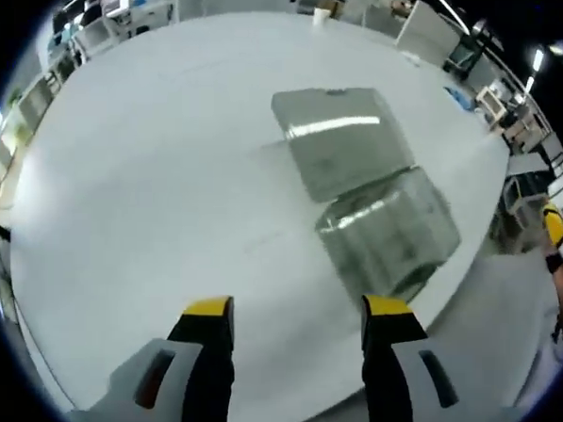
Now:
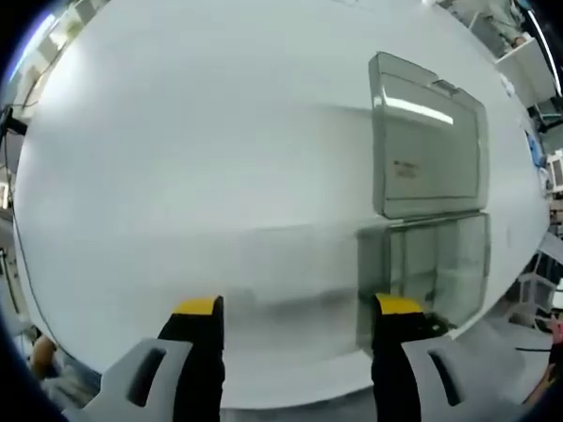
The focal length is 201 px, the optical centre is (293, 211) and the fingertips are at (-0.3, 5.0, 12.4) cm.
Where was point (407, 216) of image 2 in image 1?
[341, 194]
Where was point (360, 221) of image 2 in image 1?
[313, 217]
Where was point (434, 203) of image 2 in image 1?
[363, 179]
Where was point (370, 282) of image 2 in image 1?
[343, 259]
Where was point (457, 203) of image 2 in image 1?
[384, 171]
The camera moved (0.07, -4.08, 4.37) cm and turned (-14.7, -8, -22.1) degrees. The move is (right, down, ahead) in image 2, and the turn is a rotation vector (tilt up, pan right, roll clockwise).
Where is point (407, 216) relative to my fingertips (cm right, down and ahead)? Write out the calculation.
Match in image 1: (341, 194)
Lens distortion: large, but it mostly cancels out here
With the camera's turn undone = (341, 194) rotated by (14.7, 8, 22.1) degrees = (388, 166)
Disparity in y = 166 - 216 = -50 px
Pixels from centre = 166 - 211 = -45 px
Depth = (focal length * move down - pixels from centre * move ahead) / disparity = (201 * (-4.08) - (-45) * 4.37) / (-50) = (-820.08 - (-196.65)) / (-50) = -623.43 / (-50) = 12.5 cm
Right of the camera: about 8.1 cm
Down from the camera: about 0.3 cm
Offset = (right, down, depth) - fingertips = (8.1, 0.3, 12.5) - (-0.3, 5.0, 12.4) = (8.4, -4.7, 0.1) cm
Between the fingers? no
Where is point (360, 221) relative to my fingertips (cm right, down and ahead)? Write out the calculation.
Match in image 1: (313, 217)
Lens distortion: small
With the camera's turn undone = (313, 217) rotated by (14.7, 8, 22.1) degrees = (348, 178)
Disparity in y = 178 - 221 = -43 px
Pixels from centre = 178 - 211 = -33 px
Depth = (focal length * move down - pixels from centre * move ahead) / disparity = (201 * (-4.08) - (-33) * 4.37) / (-43) = (-820.08 - (-144.21)) / (-43) = -675.87 / (-43) = 15.7 cm
Right of the camera: about 5.5 cm
Down from the camera: about 0.8 cm
Offset = (right, down, depth) - fingertips = (5.5, 0.8, 15.7) - (-0.3, 5.0, 12.4) = (5.8, -4.2, 3.3) cm
Between the fingers? no
